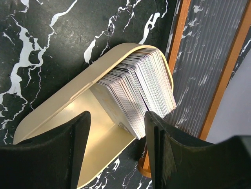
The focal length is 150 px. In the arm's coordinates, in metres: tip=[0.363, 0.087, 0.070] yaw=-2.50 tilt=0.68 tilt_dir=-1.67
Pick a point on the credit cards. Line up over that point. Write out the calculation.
Credit cards: pixel (145, 87)
Going straight down, the gripper lands at: (112, 108)
Offset right in the image ≈ 0.030 m
Offset up in the image ≈ 0.023 m
Image right, in the arm's axes = (cos(yaw), sin(yaw)) = (cos(-2.50), sin(-2.50)) = (-0.801, -0.598)
Image up, in the arm's axes = (-sin(yaw), cos(yaw)) = (0.598, -0.801)
Move = offset right * image right + offset up * image up = 0.030 * (-0.801, -0.598) + 0.023 * (0.598, -0.801) = (-0.010, -0.036) m
New position = tip + move = (0.363, 0.087) + (-0.010, -0.036) = (0.353, 0.051) m
Distance to move = sqrt((-0.010)^2 + (-0.036)^2) = 0.037 m
Lined up before the move (within 0.02 m)? 0.037 >= 0.02, so no
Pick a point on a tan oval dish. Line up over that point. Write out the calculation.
Tan oval dish: pixel (59, 99)
Going straight down, the gripper lands at: (112, 108)
Offset right in the image ≈ -0.047 m
Offset up in the image ≈ 0.015 m
Image right, in the arm's axes = (cos(yaw), sin(yaw)) = (cos(-2.50), sin(-2.50)) = (-0.801, -0.598)
Image up, in the arm's axes = (-sin(yaw), cos(yaw)) = (0.598, -0.801)
Move = offset right * image right + offset up * image up = -0.047 * (-0.801, -0.598) + 0.015 * (0.598, -0.801) = (0.047, 0.016) m
New position = tip + move = (0.363, 0.087) + (0.047, 0.016) = (0.410, 0.103) m
Distance to move = sqrt(0.047^2 + 0.016^2) = 0.050 m
Lined up before the move (within 0.02 m)? 0.050 >= 0.02, so no
